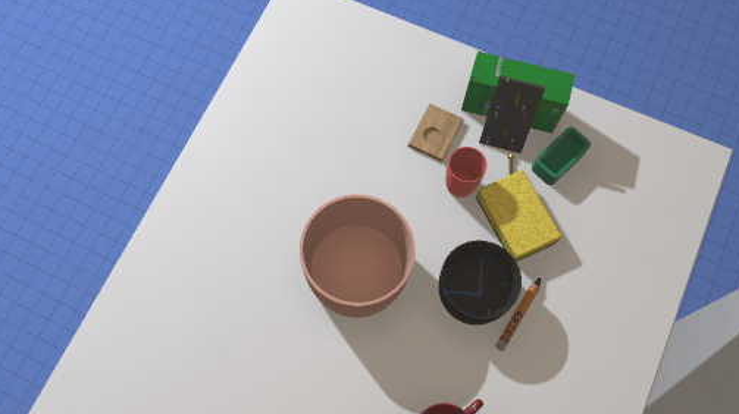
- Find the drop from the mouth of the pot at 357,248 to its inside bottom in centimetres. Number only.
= 9.3
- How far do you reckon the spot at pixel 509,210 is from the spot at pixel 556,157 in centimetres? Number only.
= 11.4
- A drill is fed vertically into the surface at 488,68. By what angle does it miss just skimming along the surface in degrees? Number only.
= 90
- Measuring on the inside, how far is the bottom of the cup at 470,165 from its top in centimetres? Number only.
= 6.8
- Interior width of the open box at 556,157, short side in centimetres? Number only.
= 2.9
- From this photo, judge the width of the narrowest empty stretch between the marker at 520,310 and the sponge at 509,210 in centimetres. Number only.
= 2.9
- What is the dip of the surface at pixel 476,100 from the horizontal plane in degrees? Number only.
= 90
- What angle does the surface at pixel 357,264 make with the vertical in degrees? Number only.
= 90
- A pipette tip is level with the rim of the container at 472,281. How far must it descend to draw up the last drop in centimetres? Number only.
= 5.9
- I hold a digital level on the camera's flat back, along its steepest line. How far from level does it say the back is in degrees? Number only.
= 19
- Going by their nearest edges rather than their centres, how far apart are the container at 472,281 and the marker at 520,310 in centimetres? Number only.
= 1.1
